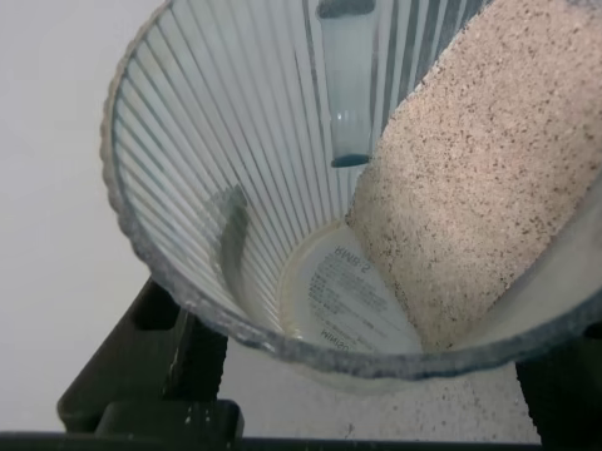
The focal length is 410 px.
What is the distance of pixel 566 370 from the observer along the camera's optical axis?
2.95 inches

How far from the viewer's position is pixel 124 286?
0.556 m

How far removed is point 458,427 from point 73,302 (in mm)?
507

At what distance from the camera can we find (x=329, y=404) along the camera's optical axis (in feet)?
1.273

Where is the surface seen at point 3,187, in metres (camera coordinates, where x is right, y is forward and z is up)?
(-0.341, 0.484, 0.044)

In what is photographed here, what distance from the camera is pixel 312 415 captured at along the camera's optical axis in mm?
403

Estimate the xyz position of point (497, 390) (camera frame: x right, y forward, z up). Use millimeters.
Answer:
(127, 253, -107)

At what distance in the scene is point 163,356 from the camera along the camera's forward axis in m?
0.075

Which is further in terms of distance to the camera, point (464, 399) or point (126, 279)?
point (126, 279)

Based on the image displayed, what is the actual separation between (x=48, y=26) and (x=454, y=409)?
510mm

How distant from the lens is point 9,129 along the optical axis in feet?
1.505

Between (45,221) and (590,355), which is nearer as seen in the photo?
(590,355)

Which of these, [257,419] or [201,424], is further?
[257,419]

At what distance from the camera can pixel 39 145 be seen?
18.35 inches

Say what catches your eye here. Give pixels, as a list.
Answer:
- pale powder (499, 176)
- cup (222, 163)

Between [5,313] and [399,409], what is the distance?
1.744ft

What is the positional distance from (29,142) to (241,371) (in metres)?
0.381

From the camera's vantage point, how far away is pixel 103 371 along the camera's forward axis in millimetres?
72
